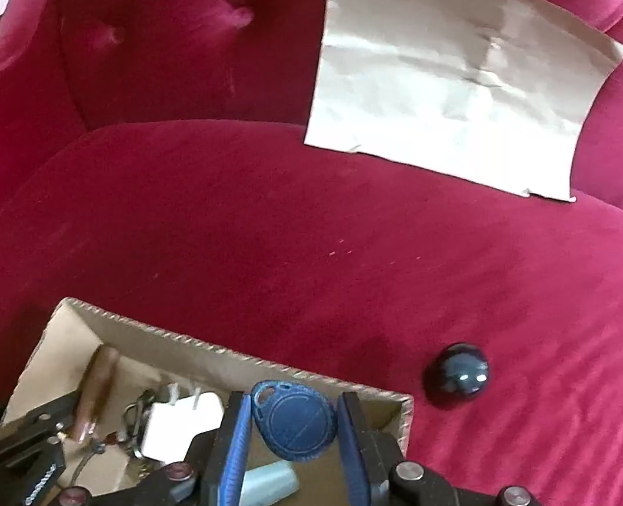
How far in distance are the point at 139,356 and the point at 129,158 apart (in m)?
0.261

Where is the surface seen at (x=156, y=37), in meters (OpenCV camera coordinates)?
(-0.185, -0.277, 0.364)

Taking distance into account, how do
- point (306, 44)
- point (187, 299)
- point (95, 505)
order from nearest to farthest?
point (95, 505)
point (187, 299)
point (306, 44)

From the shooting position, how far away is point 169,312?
25.6 cm

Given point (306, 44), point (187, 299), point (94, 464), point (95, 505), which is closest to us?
point (95, 505)

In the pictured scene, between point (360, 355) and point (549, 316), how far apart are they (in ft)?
0.543

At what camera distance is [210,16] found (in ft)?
1.131

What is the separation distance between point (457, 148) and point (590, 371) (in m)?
0.251

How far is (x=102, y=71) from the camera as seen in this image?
1.301 ft

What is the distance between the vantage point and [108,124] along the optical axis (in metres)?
0.462

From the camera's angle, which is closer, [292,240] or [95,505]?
[95,505]

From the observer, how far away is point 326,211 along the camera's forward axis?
31.3 cm

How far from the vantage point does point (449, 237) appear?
0.295 m

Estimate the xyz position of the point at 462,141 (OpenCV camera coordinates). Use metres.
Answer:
(0.159, -0.123, 0.349)

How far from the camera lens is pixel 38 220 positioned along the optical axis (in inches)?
12.93

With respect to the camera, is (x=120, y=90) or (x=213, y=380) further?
(x=120, y=90)

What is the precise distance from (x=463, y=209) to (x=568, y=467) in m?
0.238

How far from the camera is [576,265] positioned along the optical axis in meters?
0.279

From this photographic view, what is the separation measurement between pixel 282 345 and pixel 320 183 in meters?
0.162

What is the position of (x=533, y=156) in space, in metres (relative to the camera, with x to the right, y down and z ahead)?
(0.243, -0.115, 0.335)

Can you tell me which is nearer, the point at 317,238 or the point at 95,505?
the point at 95,505

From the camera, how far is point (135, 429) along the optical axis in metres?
0.184

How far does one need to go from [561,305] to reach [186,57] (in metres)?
0.479
